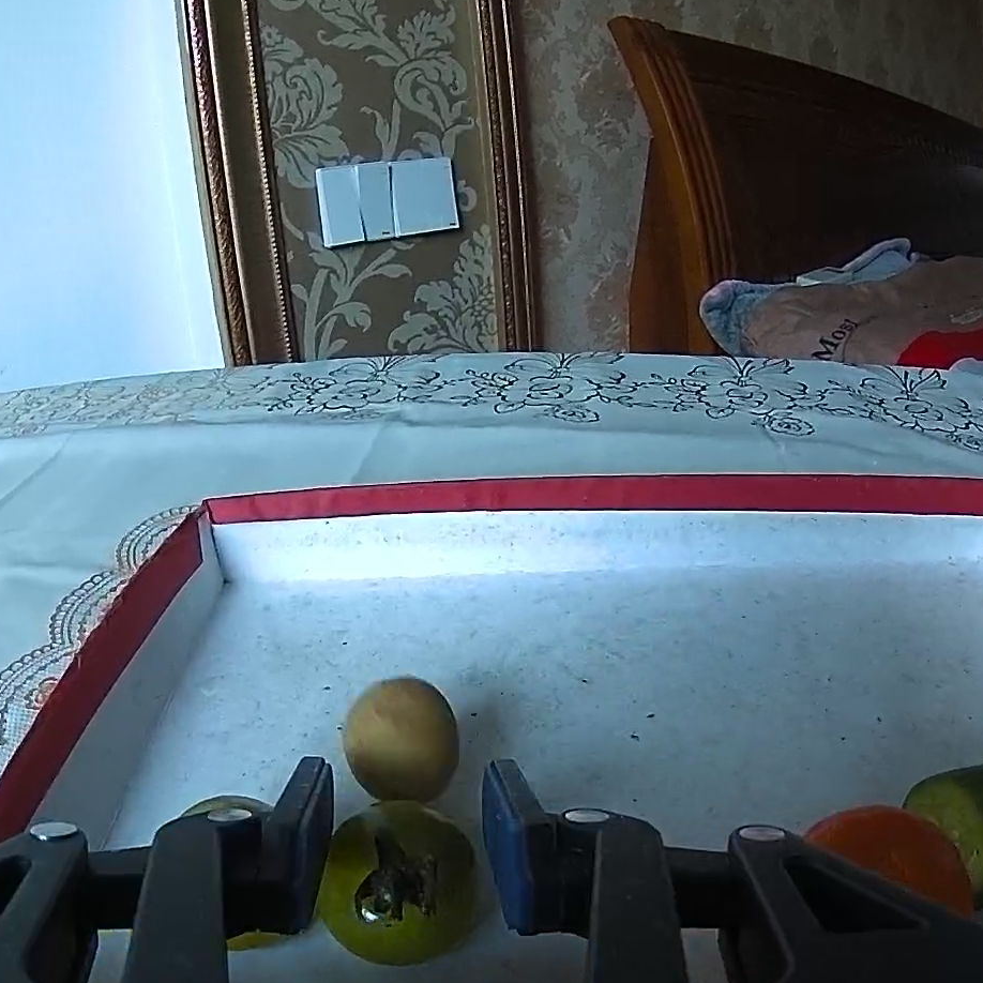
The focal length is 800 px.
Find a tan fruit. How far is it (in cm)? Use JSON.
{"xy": [401, 739], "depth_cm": 16.6}
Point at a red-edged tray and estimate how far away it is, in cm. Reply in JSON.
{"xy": [588, 493], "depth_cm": 27.2}
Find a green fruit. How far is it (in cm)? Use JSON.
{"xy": [397, 881], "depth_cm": 13.8}
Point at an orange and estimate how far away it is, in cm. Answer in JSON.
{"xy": [893, 855], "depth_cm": 12.5}
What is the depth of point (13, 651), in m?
0.277
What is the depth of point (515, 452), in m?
0.380
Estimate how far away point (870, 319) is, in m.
0.903
